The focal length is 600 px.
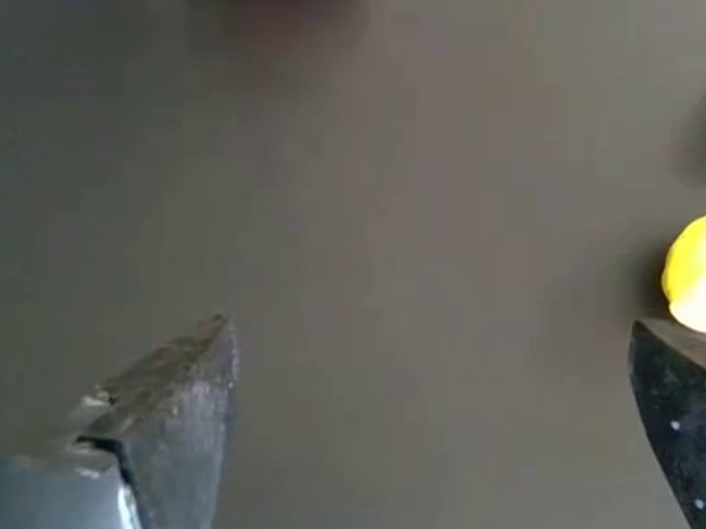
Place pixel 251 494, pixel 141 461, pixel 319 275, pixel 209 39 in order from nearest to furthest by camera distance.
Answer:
1. pixel 141 461
2. pixel 251 494
3. pixel 319 275
4. pixel 209 39

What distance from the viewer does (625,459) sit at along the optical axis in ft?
0.83

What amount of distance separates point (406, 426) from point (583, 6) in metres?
0.26

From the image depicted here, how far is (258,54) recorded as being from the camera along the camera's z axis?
0.999ft

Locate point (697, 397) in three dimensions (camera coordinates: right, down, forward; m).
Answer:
(0.048, 0.019, 0.081)

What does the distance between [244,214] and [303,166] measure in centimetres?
3.7

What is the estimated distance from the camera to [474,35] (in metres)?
0.32

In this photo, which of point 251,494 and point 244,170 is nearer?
point 251,494

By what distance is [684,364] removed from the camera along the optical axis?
0.274 feet

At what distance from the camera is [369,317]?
0.864ft

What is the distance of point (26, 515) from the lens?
0.05 m

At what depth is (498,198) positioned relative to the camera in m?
0.29

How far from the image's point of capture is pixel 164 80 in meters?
0.30

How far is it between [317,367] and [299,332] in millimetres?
17

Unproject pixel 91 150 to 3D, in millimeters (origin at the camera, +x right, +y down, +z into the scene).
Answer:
(-120, -53, 280)

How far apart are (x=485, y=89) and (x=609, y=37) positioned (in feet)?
0.28

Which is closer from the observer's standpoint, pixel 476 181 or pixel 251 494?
pixel 251 494

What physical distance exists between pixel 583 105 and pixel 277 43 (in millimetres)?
165

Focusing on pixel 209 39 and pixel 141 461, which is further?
pixel 209 39

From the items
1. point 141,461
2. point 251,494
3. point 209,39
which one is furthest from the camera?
point 209,39

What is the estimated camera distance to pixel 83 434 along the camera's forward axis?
0.216 ft

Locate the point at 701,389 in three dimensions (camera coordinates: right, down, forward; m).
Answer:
(0.049, 0.017, 0.080)

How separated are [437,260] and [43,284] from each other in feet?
0.56
